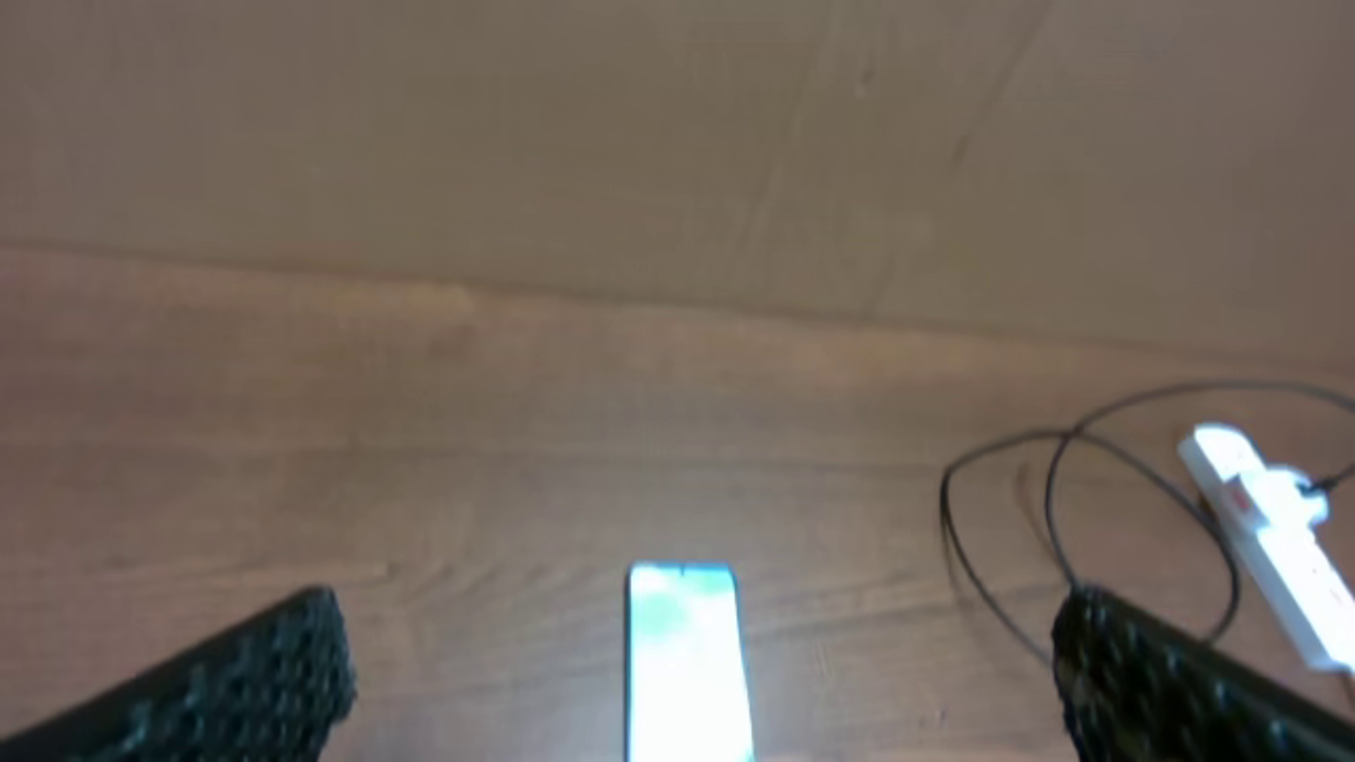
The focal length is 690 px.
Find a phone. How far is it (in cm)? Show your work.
Location: (689, 720)
Edge pixels: (627, 661), (742, 661)
Size in pixels = 742 - 627 = 115 px
True size ≈ 7.4 cm
Distance = focal length · true size / size in pixels = 690 · 7.4 / 115 = 44.4 cm
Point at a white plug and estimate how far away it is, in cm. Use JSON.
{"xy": [1254, 490], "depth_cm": 56.8}
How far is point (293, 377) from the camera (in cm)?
51.2
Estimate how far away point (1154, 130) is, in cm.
52.2
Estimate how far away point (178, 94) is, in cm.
45.8
